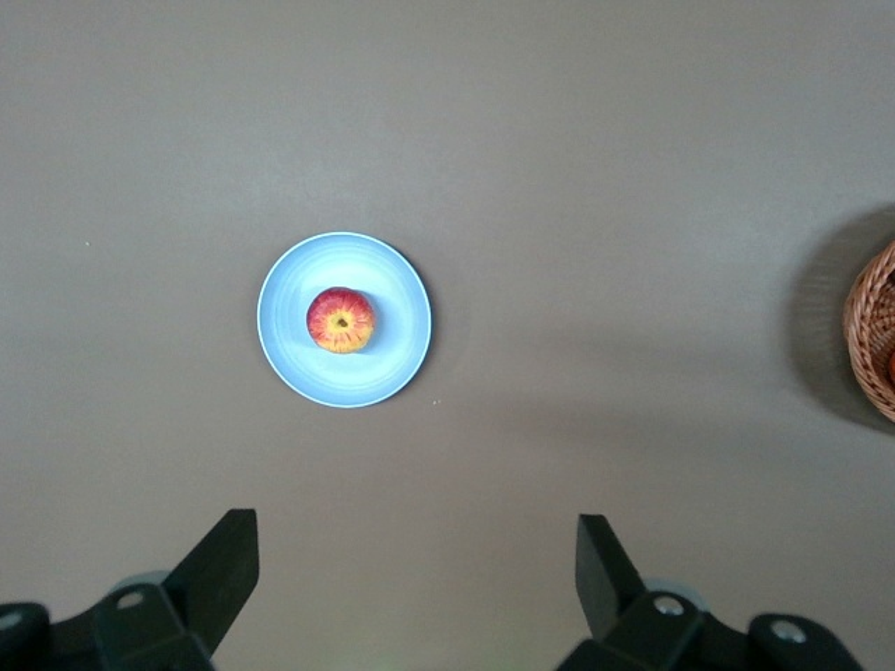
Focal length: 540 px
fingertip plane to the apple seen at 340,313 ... 40.2 centimetres.
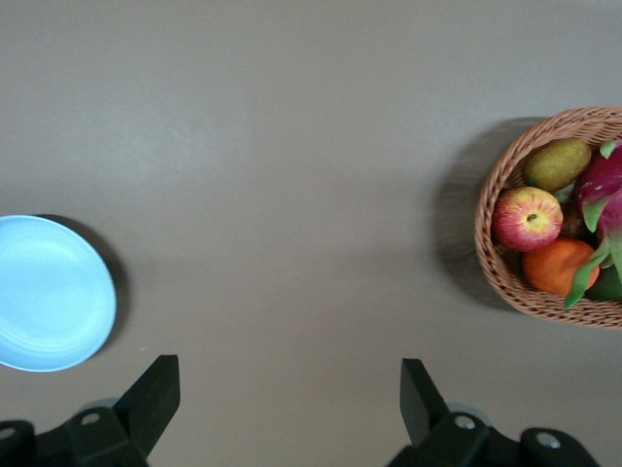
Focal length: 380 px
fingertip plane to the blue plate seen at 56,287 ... 30.4 centimetres.
